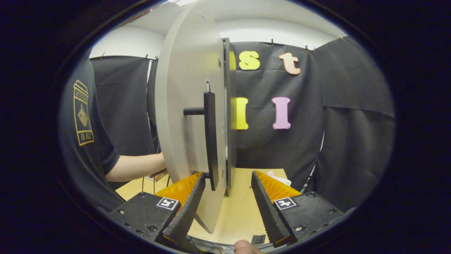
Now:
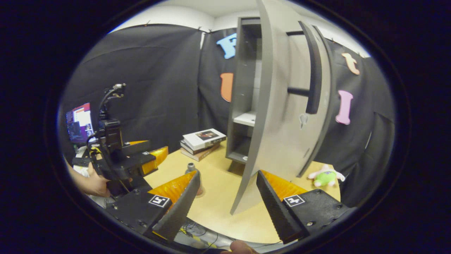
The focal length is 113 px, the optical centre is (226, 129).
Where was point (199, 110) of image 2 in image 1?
[153, 138]
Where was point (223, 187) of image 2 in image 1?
hidden
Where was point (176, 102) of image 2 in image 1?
[132, 134]
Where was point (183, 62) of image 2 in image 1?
[133, 97]
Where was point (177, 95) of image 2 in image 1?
[132, 128]
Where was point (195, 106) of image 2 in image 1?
[148, 135]
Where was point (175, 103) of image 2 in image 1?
[132, 135]
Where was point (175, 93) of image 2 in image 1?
[130, 127]
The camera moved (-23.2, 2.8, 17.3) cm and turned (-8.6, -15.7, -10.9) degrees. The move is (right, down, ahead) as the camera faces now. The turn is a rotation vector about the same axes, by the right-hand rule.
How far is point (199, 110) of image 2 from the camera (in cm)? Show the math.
Same point in image 1: (153, 138)
Lens distortion: too large to triangulate
Depth ~ 116.2 cm
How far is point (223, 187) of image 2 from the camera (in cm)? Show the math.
Same point in image 1: hidden, so can't triangulate
Depth ~ 47.7 cm
